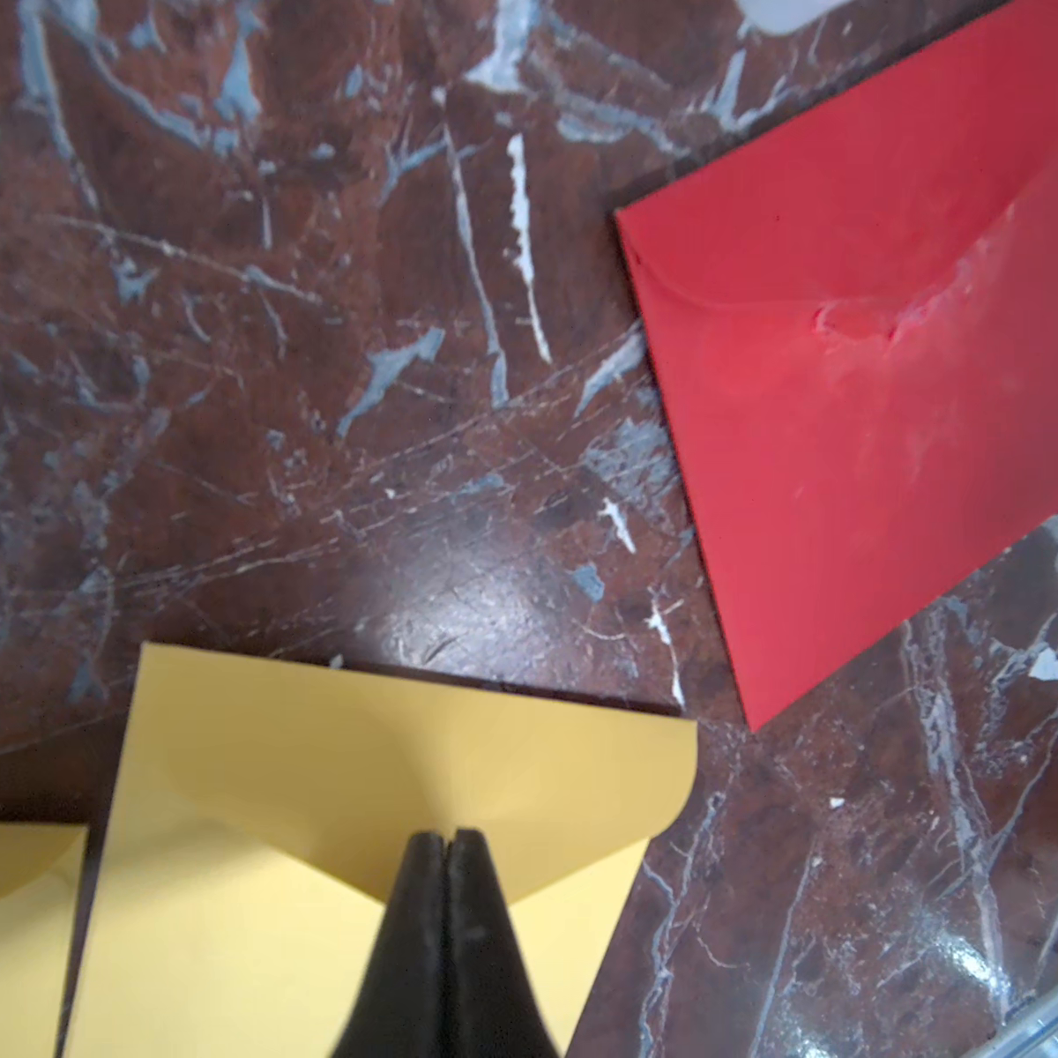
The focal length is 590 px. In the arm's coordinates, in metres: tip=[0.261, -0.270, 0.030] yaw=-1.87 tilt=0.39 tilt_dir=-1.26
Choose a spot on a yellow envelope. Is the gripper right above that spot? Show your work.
Yellow envelope: at (288, 769)
Where the gripper would land: (423, 804)
Error right in the image ≈ -0.023 m
Error up in the image ≈ 0.011 m
Image right, in the arm's axes = (cos(yaw), sin(yaw)) = (cos(-1.87), sin(-1.87)) = (-0.295, -0.956)
Image up, in the arm's axes = (-sin(yaw), cos(yaw)) = (0.956, -0.295)
Move = error right · image right + error up · image up = -0.023 · (-0.295, -0.956) + 0.011 · (0.956, -0.295) = (0.017, 0.019) m
Goal = tip + move = (0.261, -0.270) + (0.017, 0.019) = (0.278, -0.251) m
Length of the move = √(0.017² + 0.019²) = 0.025 m
Lined up (within 0.02 m)? 0.025 ≥ 0.02, so no
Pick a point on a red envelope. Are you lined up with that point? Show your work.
Red envelope: at (865, 266)
Where the gripper would land: (423, 804)
Error right in the image ≈ 0.084 m
Error up in the image ≈ 0.089 m
Image right, in the arm's axes = (cos(yaw), sin(yaw)) = (cos(-1.87), sin(-1.87)) = (-0.295, -0.956)
Image up, in the arm's axes = (-sin(yaw), cos(yaw)) = (0.956, -0.295)
Move = error right · image right + error up · image up = 0.084 · (-0.295, -0.956) + 0.089 · (0.956, -0.295) = (0.060, -0.107) m
Goal = tip + move = (0.261, -0.270) + (0.060, -0.107) = (0.321, -0.377) m
Length of the move = √(0.060² + (-0.107)²) = 0.123 m
Lined up (within 0.02 m)? 0.123 ≥ 0.02, so no
